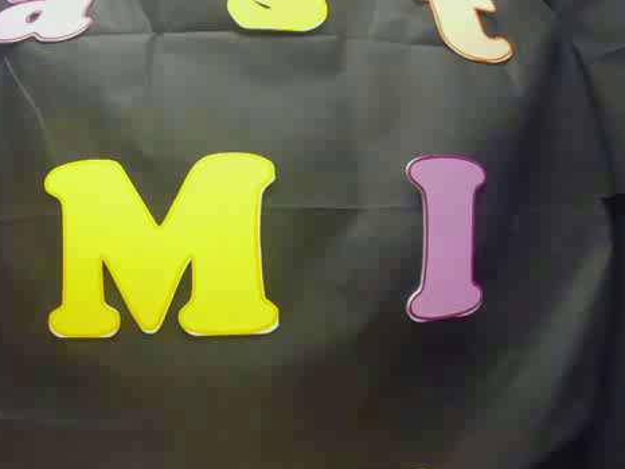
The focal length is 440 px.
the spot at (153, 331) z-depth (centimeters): 60.1
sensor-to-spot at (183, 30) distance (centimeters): 65.6
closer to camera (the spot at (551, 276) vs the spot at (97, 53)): spot at (97, 53)
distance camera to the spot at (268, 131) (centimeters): 66.9
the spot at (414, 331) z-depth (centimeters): 69.3
